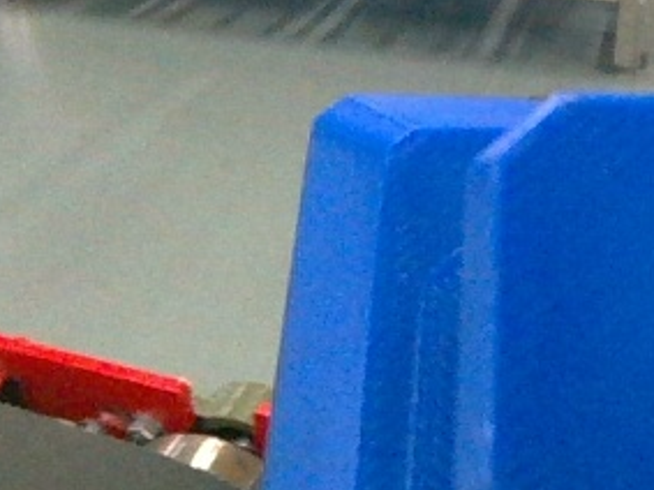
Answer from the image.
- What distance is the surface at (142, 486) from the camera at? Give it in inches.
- I'd estimate 15.5 in.
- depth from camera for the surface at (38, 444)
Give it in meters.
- Looks like 0.412 m.
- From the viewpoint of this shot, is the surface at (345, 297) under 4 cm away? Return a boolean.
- false
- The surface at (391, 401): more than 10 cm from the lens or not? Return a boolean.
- false
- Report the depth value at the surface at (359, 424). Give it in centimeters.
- The surface at (359, 424) sits about 6.7 cm away.
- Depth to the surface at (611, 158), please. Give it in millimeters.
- The camera is 60 mm from the surface at (611, 158).
